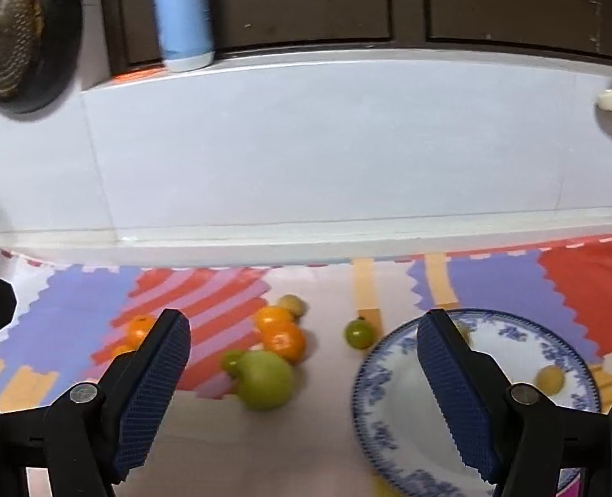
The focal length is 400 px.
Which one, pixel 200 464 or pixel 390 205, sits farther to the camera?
pixel 390 205

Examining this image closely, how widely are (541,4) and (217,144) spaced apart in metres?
0.444

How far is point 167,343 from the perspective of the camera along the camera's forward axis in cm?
10.2

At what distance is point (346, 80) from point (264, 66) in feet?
0.280

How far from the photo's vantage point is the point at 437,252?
459mm

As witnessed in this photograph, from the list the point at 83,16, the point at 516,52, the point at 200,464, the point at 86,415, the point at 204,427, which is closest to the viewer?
the point at 86,415

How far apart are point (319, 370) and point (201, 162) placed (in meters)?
0.258

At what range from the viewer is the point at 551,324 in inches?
14.07

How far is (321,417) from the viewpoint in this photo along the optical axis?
0.305 m

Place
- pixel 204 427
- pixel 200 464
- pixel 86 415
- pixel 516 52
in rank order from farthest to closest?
pixel 516 52 > pixel 204 427 > pixel 200 464 > pixel 86 415

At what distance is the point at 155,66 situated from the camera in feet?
1.401

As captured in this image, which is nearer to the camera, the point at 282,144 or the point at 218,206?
the point at 282,144

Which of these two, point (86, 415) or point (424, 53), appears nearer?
point (86, 415)

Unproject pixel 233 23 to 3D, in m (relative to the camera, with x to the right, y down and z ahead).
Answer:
(-0.085, -0.263, 0.405)

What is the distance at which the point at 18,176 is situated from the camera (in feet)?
1.463

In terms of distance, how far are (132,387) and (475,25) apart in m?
0.492

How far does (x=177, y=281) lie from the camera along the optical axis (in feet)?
1.552

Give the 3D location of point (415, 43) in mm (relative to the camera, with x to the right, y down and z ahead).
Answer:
(130, -239, 408)

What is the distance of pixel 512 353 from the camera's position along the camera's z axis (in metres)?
0.328

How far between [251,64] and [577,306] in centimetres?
45.0

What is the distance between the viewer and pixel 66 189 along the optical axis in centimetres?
45.5

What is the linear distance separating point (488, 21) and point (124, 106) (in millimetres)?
446

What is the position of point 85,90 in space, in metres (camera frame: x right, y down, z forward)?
(-0.262, -0.181, 0.388)
